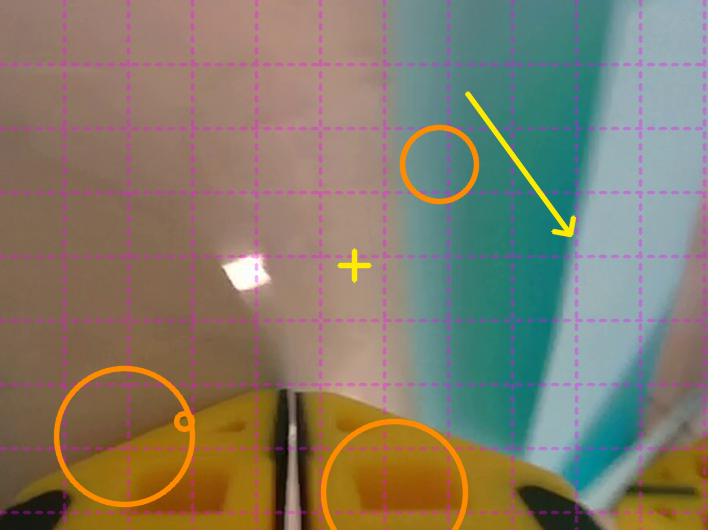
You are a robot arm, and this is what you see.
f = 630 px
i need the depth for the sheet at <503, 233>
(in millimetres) 117
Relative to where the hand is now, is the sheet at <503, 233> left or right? right
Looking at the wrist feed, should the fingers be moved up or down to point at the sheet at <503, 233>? up
